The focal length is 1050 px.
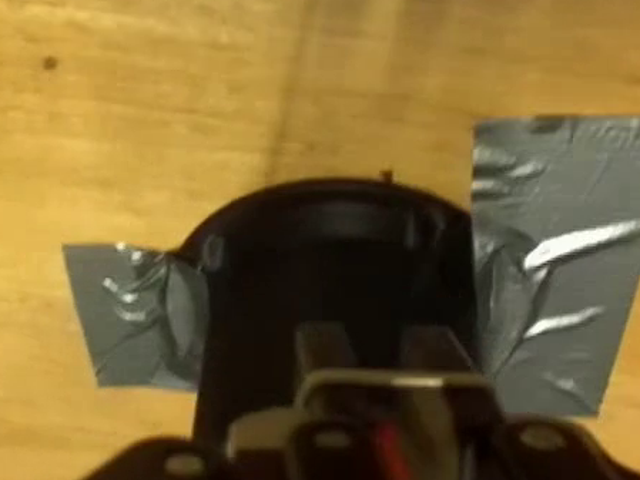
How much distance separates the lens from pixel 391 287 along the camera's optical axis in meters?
0.28

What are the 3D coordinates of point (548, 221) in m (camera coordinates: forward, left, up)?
(0.297, -0.062, 0.005)

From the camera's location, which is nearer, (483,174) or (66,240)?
(483,174)

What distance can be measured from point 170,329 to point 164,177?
6.4 centimetres

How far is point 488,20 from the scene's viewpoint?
0.25 metres

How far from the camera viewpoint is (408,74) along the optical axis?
26.4 cm

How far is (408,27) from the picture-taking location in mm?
255

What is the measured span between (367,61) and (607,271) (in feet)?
0.33

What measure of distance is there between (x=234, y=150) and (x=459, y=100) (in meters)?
0.06

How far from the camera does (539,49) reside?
0.848 feet

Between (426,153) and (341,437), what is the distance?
0.16m

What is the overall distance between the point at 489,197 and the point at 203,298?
0.293ft

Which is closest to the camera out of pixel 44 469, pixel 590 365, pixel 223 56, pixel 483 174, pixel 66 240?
pixel 223 56

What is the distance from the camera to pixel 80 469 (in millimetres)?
394

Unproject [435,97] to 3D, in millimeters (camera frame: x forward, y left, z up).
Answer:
(269, -28, 36)

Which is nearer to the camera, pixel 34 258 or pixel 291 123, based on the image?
pixel 291 123

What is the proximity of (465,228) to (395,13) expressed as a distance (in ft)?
0.23

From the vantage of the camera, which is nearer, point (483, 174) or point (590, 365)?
point (483, 174)

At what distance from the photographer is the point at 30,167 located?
0.29 metres

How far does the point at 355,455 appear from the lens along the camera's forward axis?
0.412ft

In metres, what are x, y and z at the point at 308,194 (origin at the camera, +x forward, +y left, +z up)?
(0.286, 0.004, 0.012)

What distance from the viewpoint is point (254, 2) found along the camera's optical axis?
0.25 meters

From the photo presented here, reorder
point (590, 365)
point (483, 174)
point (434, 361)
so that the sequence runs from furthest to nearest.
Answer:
point (590, 365)
point (483, 174)
point (434, 361)
